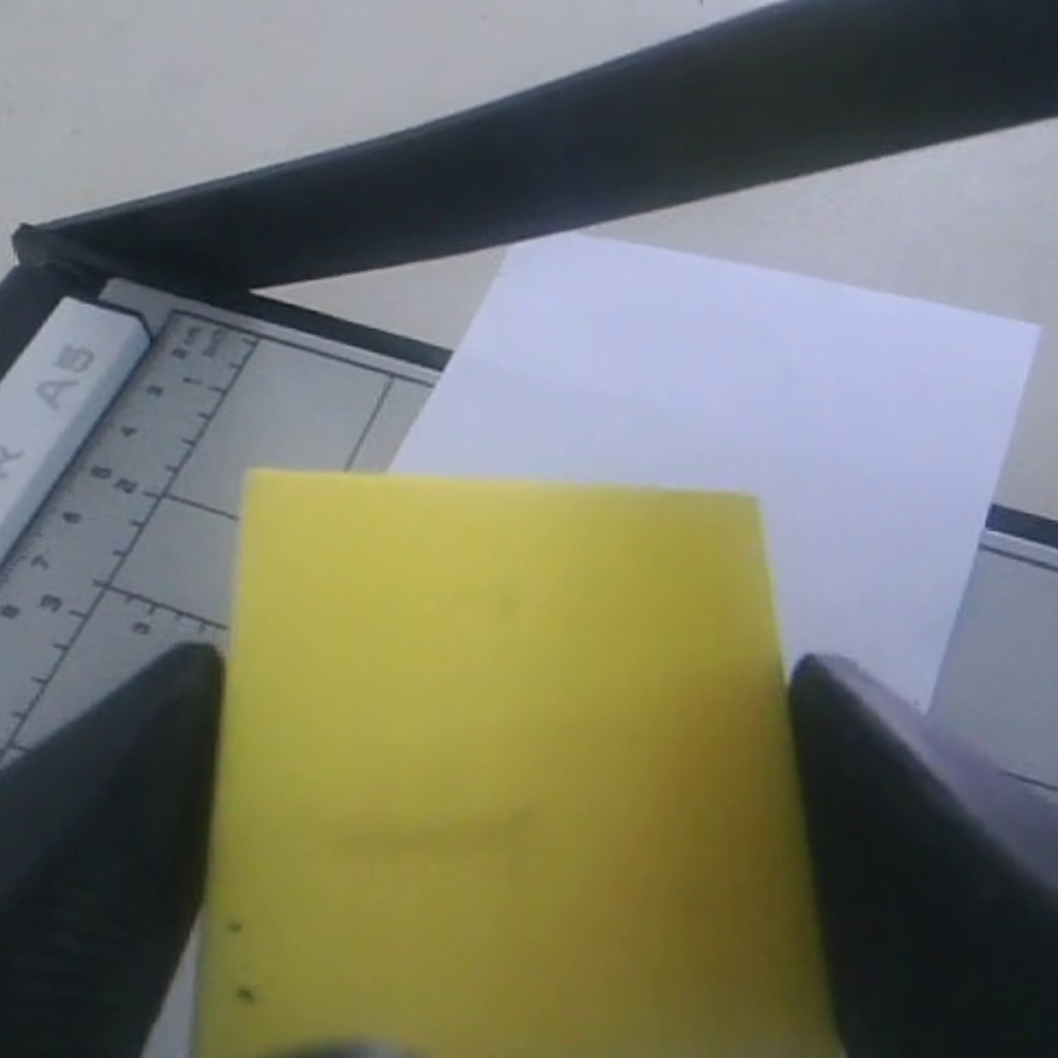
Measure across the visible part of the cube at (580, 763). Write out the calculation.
True size ≈ 5.6 cm
Edges: (219, 763), (792, 763)
Size in pixels = 792 − 219 = 573 px
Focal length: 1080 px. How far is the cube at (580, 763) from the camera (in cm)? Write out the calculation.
Distance from the camera = focal length × true size / size in pixels = 1080 × 5.6 / 573 = 10.6 cm
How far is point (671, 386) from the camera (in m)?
0.220
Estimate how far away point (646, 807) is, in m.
0.103
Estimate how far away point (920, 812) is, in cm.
8.8
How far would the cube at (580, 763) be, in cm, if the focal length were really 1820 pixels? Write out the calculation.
Distance from the camera = focal length × true size / size in pixels = 1820 × 5.6 / 573 = 17.8 cm
